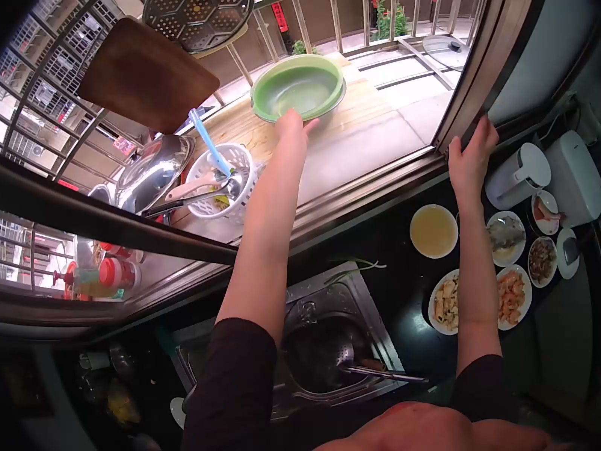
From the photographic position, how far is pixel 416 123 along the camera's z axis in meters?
0.529

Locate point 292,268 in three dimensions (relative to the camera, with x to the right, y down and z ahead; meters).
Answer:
(-0.024, 0.130, 0.691)

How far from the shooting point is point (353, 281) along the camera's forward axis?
64.3 cm

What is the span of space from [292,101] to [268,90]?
0.077 m

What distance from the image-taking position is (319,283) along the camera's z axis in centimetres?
66.5

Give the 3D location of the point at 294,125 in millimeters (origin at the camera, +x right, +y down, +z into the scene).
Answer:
(-13, -186, 403)

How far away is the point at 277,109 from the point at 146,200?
473 mm

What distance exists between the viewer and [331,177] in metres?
0.524

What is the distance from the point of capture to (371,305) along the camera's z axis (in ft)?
1.988

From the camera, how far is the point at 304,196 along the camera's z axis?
532 mm

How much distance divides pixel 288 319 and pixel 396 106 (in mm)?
711

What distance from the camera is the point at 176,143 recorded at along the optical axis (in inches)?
24.89

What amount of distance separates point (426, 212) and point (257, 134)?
51.4 centimetres

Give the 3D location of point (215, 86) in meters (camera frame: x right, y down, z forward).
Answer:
(-0.260, -0.413, 0.566)

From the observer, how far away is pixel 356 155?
0.524 meters

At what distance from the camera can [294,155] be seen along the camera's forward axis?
14.48 inches
